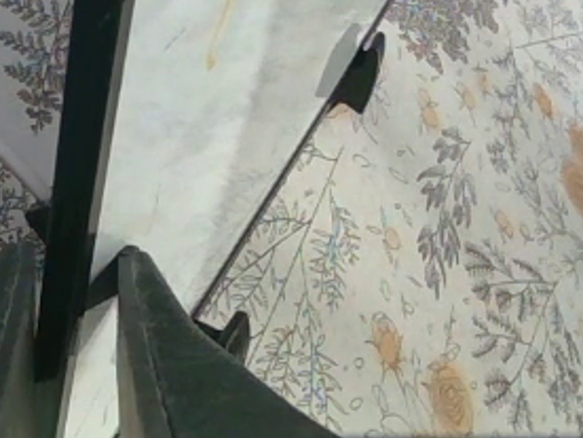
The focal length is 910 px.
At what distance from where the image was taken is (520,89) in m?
0.543

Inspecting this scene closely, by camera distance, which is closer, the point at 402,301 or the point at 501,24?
the point at 402,301

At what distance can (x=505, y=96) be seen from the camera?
0.525 metres

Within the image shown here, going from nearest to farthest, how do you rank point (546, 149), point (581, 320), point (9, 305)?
point (9, 305) < point (581, 320) < point (546, 149)

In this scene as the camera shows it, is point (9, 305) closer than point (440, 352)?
Yes

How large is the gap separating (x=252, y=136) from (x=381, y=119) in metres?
0.204

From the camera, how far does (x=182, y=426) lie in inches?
3.10

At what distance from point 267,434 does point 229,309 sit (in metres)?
0.214

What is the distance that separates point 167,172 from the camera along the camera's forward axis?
148 millimetres

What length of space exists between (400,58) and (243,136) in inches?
10.21

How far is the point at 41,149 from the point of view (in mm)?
253

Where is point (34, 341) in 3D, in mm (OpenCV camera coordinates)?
(-36, 17, 124)

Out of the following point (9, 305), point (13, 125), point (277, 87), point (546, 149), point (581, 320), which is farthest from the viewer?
point (546, 149)

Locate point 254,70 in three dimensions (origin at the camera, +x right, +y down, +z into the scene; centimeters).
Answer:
(-0.8, -3.0, 18.4)

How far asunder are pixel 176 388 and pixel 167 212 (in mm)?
75

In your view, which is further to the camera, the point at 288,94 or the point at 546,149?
the point at 546,149

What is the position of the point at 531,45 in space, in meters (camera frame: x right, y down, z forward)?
(0.141, -0.106, 0.584)

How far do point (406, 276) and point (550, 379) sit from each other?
0.330 feet

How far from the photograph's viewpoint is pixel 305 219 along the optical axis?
1.116ft

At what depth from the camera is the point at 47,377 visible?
5.18 inches

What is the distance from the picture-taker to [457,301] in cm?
40.1

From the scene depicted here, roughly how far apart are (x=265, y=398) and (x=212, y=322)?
0.645ft

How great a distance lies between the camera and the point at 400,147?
41.5 cm
